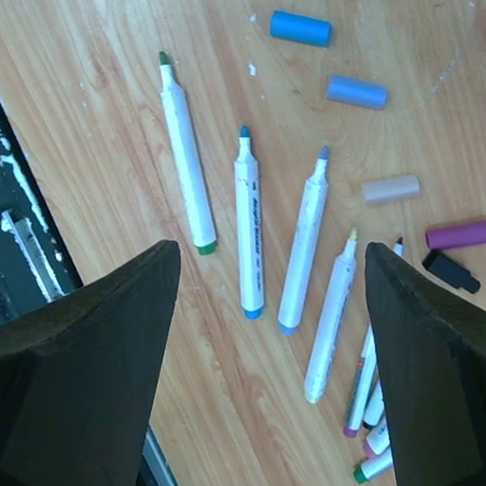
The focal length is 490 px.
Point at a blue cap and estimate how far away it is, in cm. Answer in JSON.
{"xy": [347, 90], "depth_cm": 25.3}
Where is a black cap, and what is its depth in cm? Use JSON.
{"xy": [446, 269], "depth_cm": 27.3}
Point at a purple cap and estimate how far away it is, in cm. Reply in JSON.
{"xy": [474, 233], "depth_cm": 27.0}
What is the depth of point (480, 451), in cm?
6.3
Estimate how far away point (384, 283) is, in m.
0.120
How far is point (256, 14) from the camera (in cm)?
25.4
